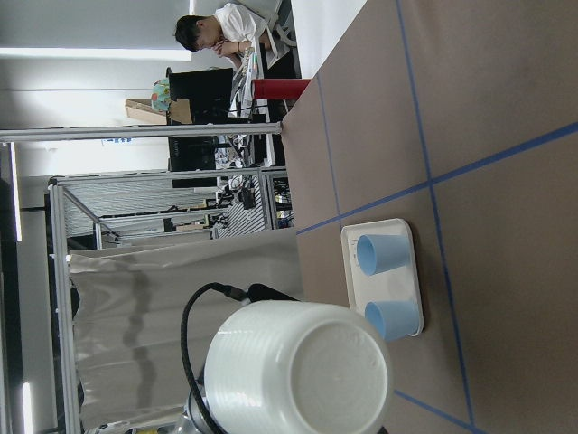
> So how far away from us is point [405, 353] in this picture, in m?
Roughly 0.825m.
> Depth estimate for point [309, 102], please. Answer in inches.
That's 47.8in.
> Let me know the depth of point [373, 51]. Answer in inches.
It's roughly 32.9in from the lens.
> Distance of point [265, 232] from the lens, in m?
I'd say 1.964m.
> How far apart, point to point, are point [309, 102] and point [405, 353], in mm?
I get 735mm.
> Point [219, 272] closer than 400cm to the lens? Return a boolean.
true
